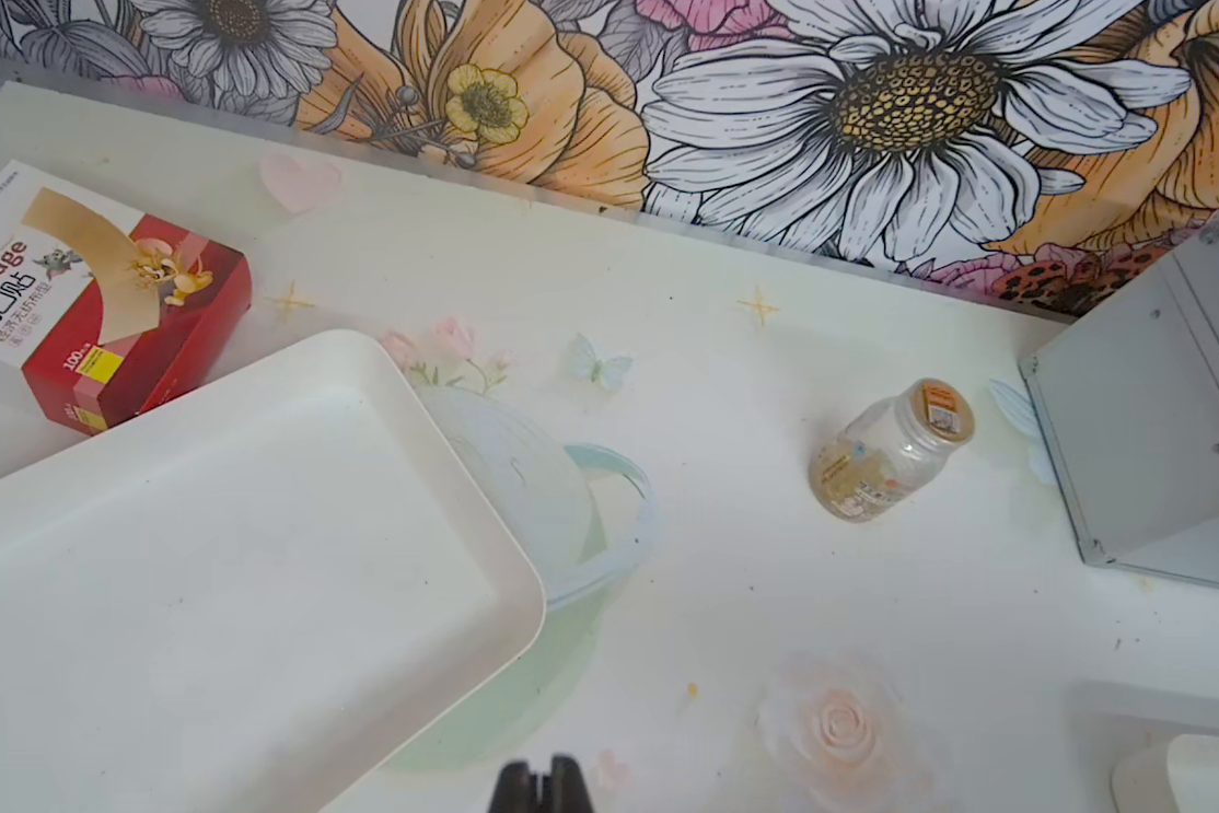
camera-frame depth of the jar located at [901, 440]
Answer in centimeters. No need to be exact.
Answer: Close to 41 cm.
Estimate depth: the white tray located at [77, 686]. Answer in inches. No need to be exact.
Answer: The white tray located at [77, 686] sits about 13 in away.
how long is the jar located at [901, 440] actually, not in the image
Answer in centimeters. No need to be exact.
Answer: I'd put the jar located at [901, 440] at 10 cm.
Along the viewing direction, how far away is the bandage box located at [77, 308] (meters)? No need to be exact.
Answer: Looks like 0.36 m.
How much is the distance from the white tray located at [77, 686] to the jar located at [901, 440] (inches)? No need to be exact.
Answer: I'd say 17 in.
